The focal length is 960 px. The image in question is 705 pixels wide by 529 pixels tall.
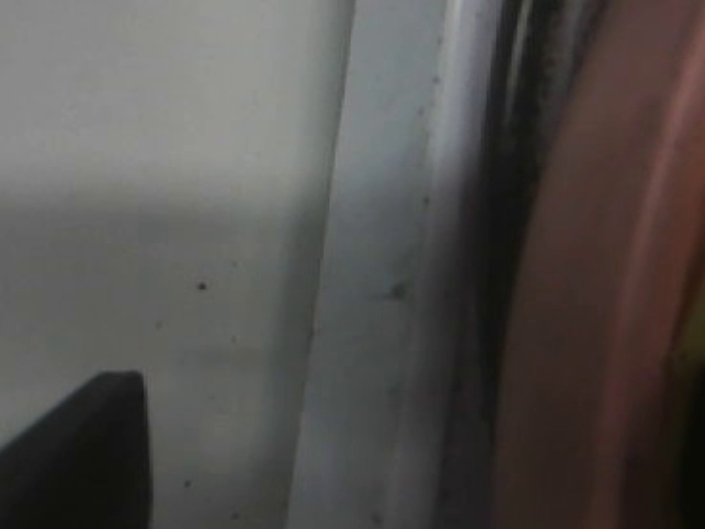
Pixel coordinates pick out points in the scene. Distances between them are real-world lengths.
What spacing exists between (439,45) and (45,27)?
0.199 ft

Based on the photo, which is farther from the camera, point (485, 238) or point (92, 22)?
point (92, 22)

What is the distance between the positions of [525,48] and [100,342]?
8.0 cm

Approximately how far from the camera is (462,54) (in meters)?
0.115

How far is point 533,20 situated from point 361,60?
2.6cm

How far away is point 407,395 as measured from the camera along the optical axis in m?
0.123

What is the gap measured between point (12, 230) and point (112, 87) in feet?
0.083

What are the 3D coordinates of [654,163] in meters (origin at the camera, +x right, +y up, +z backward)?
(0.028, 0.009, -0.087)

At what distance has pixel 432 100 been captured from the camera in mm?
117

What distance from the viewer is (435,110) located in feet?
0.382

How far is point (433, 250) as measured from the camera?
120mm

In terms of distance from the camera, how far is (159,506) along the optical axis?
0.528 ft

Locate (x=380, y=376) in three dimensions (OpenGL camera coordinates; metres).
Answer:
(0.004, -0.015, -0.126)

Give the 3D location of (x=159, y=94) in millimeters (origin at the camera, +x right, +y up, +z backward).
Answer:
(-30, 26, -149)

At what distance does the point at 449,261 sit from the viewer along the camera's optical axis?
0.121 metres

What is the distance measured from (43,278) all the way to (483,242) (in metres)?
0.067

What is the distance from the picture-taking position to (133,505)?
0.381 feet

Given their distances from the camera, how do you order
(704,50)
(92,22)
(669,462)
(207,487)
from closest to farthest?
(704,50), (669,462), (92,22), (207,487)

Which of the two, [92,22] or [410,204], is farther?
[92,22]

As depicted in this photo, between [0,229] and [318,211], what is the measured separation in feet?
0.162

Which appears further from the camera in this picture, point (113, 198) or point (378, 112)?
point (113, 198)

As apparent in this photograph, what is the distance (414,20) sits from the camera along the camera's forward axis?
0.120 metres

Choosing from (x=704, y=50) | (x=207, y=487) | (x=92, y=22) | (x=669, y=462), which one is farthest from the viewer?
(x=207, y=487)
